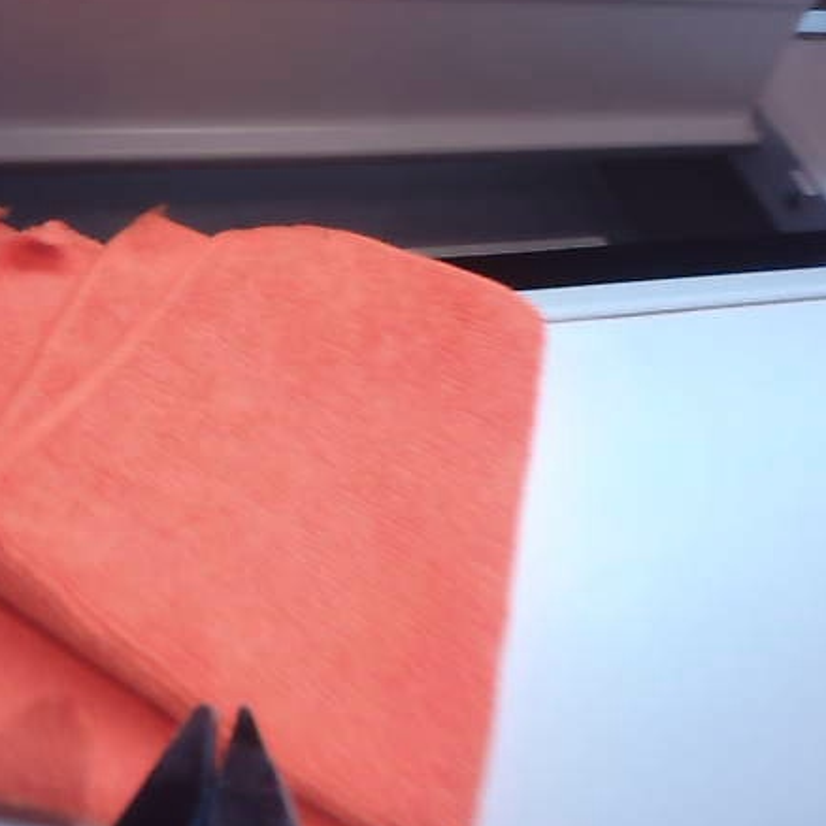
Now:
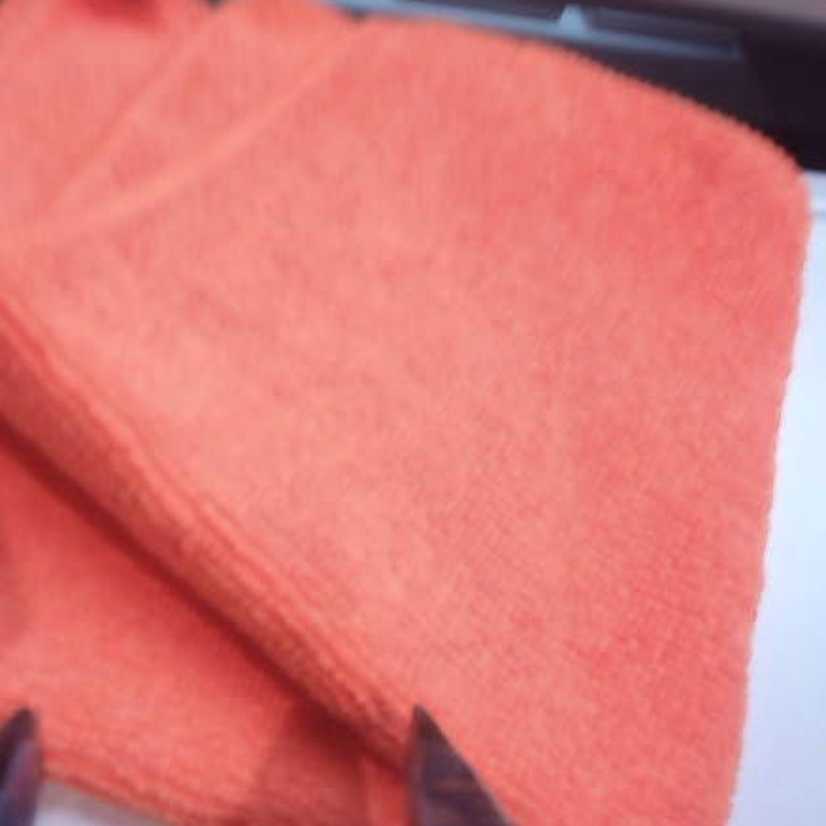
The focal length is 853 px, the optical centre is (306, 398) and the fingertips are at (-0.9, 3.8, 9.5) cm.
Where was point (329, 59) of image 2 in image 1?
[187, 275]
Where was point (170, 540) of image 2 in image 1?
[92, 647]
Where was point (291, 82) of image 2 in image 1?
[161, 298]
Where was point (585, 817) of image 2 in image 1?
[377, 789]
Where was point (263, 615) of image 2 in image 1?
[155, 687]
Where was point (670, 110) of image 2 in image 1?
[433, 274]
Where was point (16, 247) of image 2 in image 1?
out of view
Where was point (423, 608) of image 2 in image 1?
[265, 665]
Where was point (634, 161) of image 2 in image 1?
[410, 317]
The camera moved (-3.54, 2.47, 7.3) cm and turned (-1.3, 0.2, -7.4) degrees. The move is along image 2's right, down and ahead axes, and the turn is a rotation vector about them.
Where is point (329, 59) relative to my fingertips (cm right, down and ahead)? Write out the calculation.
Match in image 1: (187, 275)
Lens distortion: small
Without the rotation = (187, 275) rotated by (1.3, -0.2, 7.4) degrees = (202, 241)
Disparity in y = 241 - 59 = 182 px
Pixels from centre = 241 - 398 = -157 px
Depth = (focal length × move down - pixels from centre × move ahead) / disparity = (853 × 2.47 - (-157) × 7.3) / 182 = (2106.91 - (-1146.1)) / 182 = 3253.01 / 182 = 17.9 cm
Right of the camera = (x - centre x) × depth / focal length = (329 - 306) × 17.9 / 853 = 0.5 cm
Down from the camera = (y - centre y) × depth / focal length = (59 - 398) × 17.9 / 853 = -7.1 cm
Offset = (right, down, depth) - fingertips = (0.5, -7.1, 17.9) - (-0.9, 3.8, 9.5) = (1.4, -10.9, 8.4) cm
If I closed now, would that point be between the fingertips? no
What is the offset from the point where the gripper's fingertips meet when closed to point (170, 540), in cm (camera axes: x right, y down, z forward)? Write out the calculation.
Match in image 1: (92, 647)
Lens distortion: small
Without the rotation = (92, 647) rotated by (1.3, -0.2, 7.4) degrees = (61, 597)
Disparity in x = 61 - 170 = -109 px
Pixels from centre = 61 - 306 = -245 px
Depth = (focal length × move right - pixels from centre × move ahead) / disparity = (853 × (-3.54) - (-245) × 7.3) / (-109) = (-3019.62 - (-1788.5)) / (-109) = -1231.12 / (-109) = 11.3 cm
Right of the camera = (x - centre x) × depth / focal length = (170 - 306) × 11.3 / 853 = -1.8 cm
Down from the camera = (y - centre y) × depth / focal length = (540 - 398) × 11.3 / 853 = 1.9 cm
Offset = (right, down, depth) - fingertips = (-1.8, 1.9, 11.3) - (-0.9, 3.8, 9.5) = (-0.9, -1.9, 1.8) cm
If I closed now, would that point be between the fingertips? no
